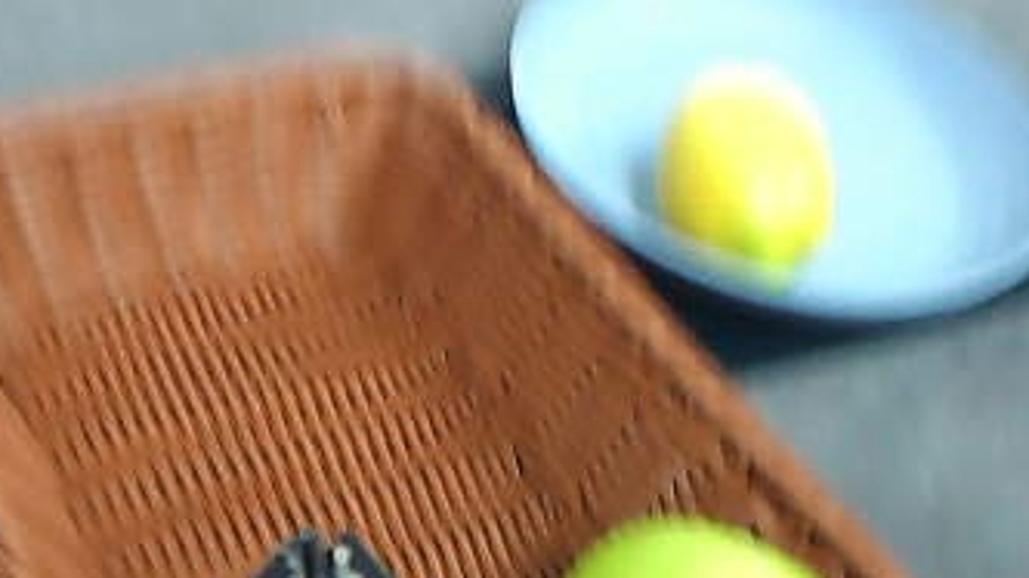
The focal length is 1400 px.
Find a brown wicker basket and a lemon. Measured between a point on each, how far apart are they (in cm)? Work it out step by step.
Brown wicker basket: at (199, 319), depth ≈ 44.3 cm
Lemon: at (743, 171), depth ≈ 45.6 cm
Offset in the image plane ≈ 18.2 cm
Depth offset = 45.6 − 44.3 = 1.3 cm
Total distance = √(offset in the image plane² + depth offset²) = √(18.2² + 1.3²) = 18.2 cm
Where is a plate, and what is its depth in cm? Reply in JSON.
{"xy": [940, 134], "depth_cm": 55.6}
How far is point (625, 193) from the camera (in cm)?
51.8
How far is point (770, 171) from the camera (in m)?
0.454
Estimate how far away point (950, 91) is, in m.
0.565
